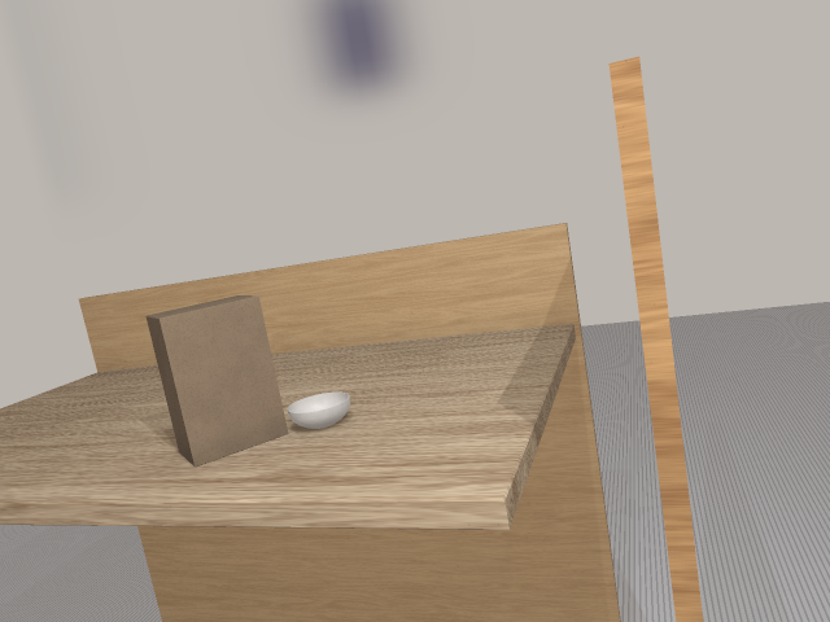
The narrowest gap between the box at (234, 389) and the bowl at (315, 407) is 5 millimetres.
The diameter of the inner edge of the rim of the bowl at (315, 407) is 79 millimetres.
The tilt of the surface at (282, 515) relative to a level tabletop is 90°.
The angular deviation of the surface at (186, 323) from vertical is 0°.
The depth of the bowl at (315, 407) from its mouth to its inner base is 26 millimetres.
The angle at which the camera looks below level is 9°.
